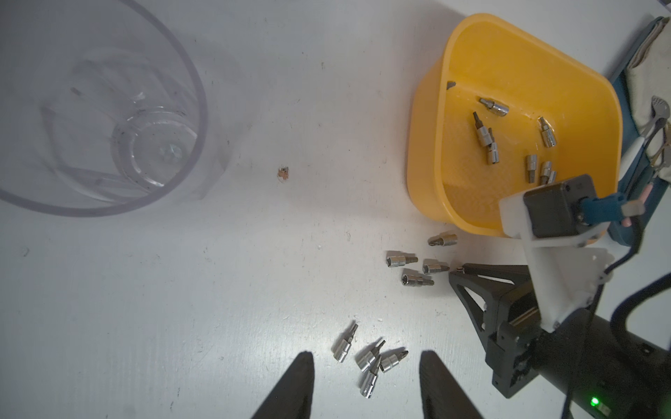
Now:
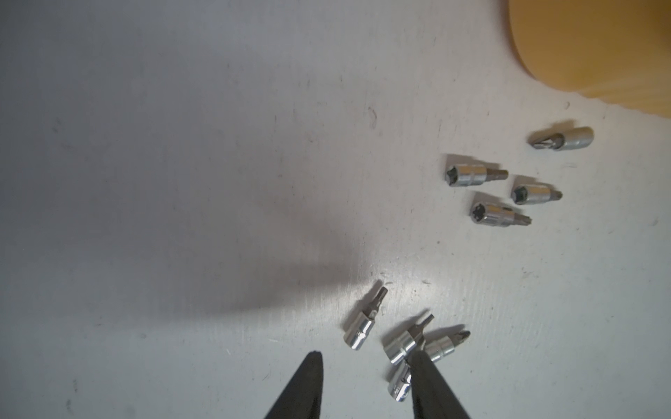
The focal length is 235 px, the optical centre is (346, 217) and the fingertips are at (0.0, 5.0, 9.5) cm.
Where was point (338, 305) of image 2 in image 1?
[330, 335]
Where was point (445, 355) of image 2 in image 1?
[393, 366]
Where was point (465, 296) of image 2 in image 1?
[403, 329]
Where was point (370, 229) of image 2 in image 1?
[348, 291]
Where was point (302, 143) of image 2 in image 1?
[314, 250]
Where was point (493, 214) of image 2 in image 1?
[412, 280]
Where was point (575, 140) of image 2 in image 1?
[449, 241]
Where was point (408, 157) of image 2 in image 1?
[366, 253]
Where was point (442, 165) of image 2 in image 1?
[384, 256]
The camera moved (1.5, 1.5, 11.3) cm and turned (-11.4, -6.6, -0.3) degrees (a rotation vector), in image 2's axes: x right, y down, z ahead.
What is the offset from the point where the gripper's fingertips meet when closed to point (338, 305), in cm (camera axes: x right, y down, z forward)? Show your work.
Match in image 1: (330, 335)
Lens distortion: small, but non-square pixels can throw off triangulation
Depth ≈ 12.4 cm
Right of the camera ≈ -0.4 cm
Down from the camera ≈ 4.3 cm
Offset = (right, down, depth) − fingertips = (-0.4, 4.3, 12.4) − (0.0, 5.0, 9.5) = (-0.4, -0.7, 2.9) cm
Would the fingertips close on that exact spot? no
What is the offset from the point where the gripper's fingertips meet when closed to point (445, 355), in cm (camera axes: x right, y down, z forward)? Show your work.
Match in image 1: (393, 366)
Lens distortion: small, but non-square pixels can throw off triangulation
Depth ≈ 14.1 cm
Right of the camera ≈ 5.9 cm
Down from the camera ≈ 7.7 cm
Offset = (right, down, depth) − fingertips = (5.9, 7.7, 14.1) − (0.0, 5.0, 9.5) = (5.9, 2.7, 4.6) cm
Would the fingertips close on that exact spot? no
